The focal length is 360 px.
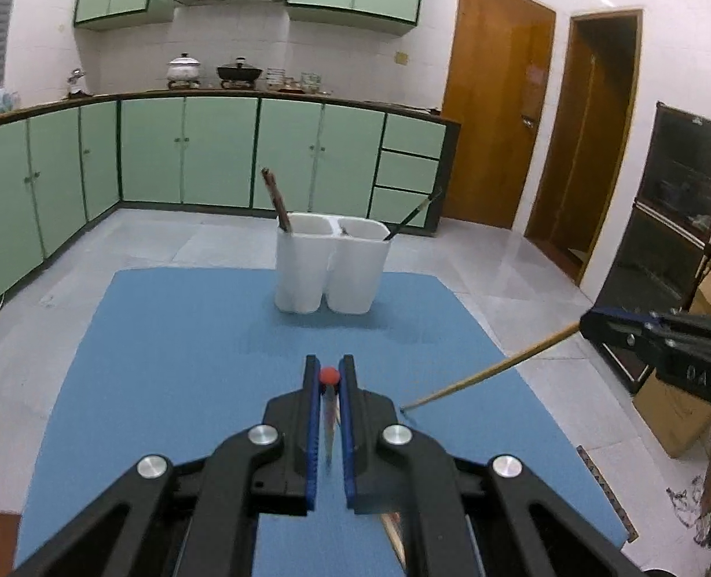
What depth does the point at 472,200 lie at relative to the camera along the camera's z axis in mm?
2808

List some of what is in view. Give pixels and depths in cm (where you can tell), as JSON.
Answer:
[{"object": "red-patterned chopstick", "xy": [329, 377]}, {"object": "black cabinet", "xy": [685, 226]}, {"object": "cardboard box", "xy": [674, 411]}, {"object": "white two-compartment holder", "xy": [332, 272], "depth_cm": 48.1}]

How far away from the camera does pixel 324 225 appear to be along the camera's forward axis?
1.586 ft

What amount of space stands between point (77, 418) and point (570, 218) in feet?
11.115

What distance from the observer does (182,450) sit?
27.2cm

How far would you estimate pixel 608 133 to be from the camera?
90.48 inches

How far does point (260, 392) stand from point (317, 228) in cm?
23.9

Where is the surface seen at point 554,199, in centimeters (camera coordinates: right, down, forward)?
(176.0, -76.2, 269.6)

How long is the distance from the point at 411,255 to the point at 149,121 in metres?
1.815

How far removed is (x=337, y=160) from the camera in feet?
6.624

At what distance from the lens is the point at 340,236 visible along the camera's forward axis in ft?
1.458

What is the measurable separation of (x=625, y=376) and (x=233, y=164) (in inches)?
95.71

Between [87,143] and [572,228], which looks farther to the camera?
[572,228]

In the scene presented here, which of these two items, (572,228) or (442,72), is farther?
(572,228)

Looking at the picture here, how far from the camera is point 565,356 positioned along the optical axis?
1395 millimetres

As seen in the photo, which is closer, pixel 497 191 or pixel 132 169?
pixel 132 169

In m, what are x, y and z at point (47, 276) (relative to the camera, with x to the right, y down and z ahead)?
(-1.428, -0.045, 1.193)

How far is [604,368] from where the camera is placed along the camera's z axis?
4.430ft
